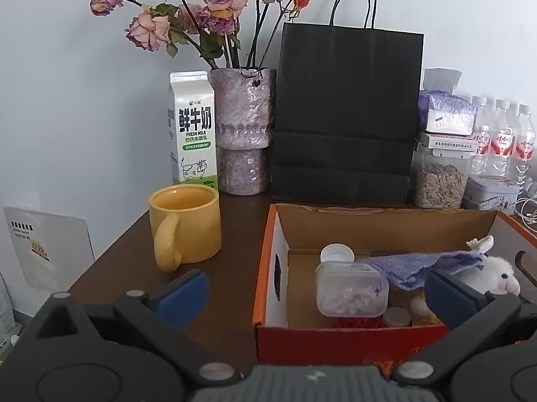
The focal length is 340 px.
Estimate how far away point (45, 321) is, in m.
0.063
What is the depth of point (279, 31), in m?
0.611
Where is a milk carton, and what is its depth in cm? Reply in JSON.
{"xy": [192, 128], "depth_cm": 53.6}
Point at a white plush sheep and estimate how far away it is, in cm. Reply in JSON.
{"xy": [496, 272], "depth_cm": 28.9}
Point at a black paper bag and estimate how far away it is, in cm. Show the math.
Location: (346, 112)
Edge pixels: (276, 86), (417, 98)
Size in the image = √((417 − 276)² + (98 − 86)²) = 142 px
Real size ≈ 24.8 cm
Depth = focal length × real size / size in the image = 340 × 24.8 / 142 = 59.4 cm
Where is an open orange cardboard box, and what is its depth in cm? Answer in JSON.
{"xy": [269, 262], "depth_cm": 30.2}
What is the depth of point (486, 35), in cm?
62.2
